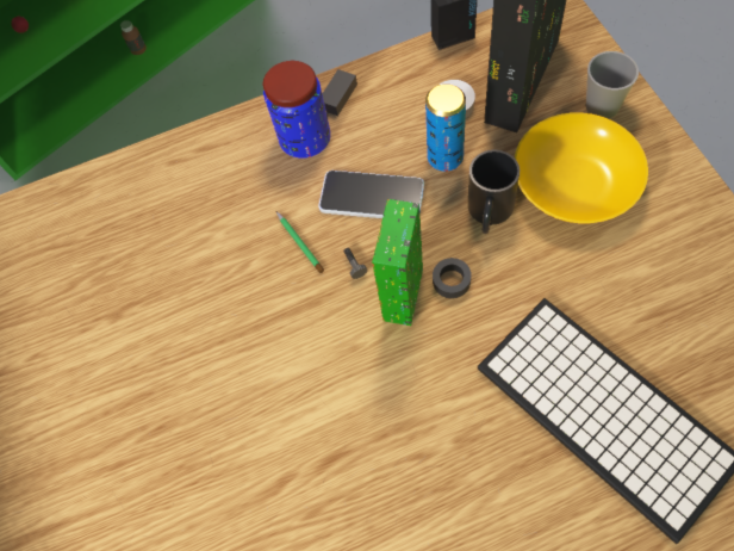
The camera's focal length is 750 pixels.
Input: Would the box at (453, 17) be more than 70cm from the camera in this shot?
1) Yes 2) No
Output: 1
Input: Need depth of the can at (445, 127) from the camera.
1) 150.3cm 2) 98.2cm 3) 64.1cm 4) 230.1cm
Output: 2
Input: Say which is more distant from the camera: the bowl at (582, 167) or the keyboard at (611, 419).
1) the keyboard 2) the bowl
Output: 2
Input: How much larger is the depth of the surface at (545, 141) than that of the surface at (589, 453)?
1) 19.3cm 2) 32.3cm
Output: 1
